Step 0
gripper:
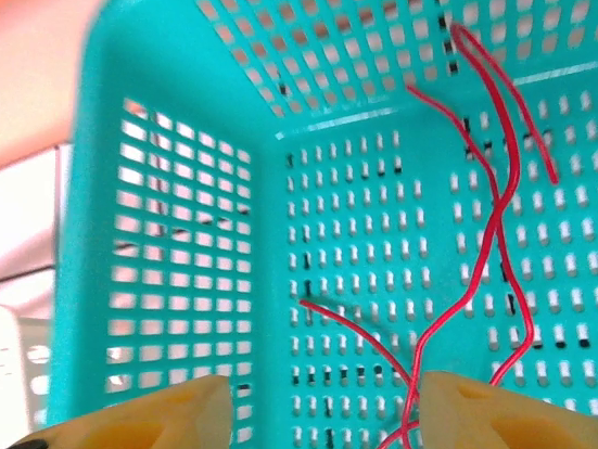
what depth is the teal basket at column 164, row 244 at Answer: 0.195 meters.
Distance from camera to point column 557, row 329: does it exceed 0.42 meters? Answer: Nope.
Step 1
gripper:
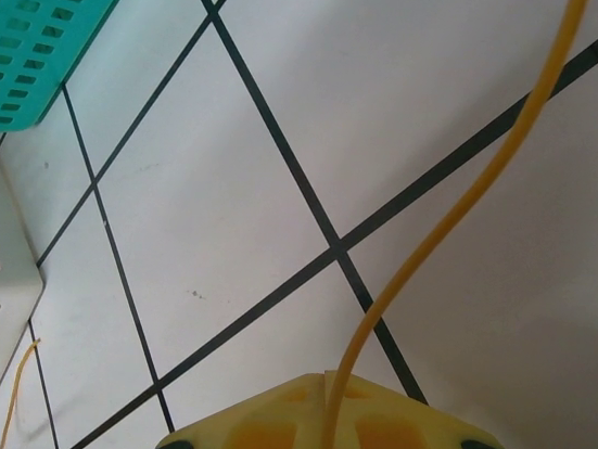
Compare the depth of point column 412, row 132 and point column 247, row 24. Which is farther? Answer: Point column 247, row 24.
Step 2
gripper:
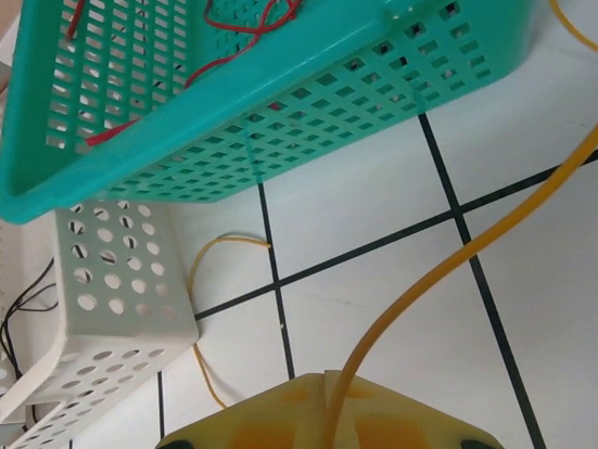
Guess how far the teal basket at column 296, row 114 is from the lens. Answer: 0.169 meters.
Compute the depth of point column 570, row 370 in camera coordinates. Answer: 0.143 meters.
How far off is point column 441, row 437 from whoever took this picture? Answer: 0.062 meters.
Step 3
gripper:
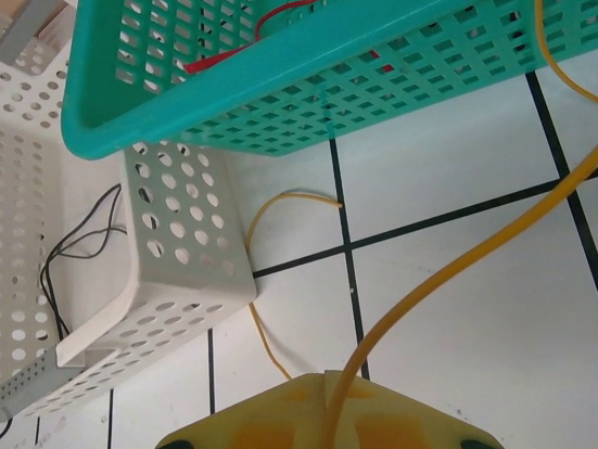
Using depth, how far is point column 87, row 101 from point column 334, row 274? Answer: 0.138 meters.
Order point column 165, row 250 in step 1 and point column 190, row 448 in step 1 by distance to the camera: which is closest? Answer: Point column 190, row 448 in step 1.
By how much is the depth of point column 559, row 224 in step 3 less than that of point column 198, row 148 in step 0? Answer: 0.058 meters.
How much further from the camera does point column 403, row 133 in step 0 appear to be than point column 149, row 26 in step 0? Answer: 0.038 meters.
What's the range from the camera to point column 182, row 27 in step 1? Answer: 0.168 meters.
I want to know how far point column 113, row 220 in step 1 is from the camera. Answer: 0.194 meters.
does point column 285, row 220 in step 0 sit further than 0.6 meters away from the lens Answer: Nope.
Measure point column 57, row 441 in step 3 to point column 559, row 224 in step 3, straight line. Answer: 0.367 meters.
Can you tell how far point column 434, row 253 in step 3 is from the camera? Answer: 0.188 meters.
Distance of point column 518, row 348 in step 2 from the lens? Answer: 0.154 meters.
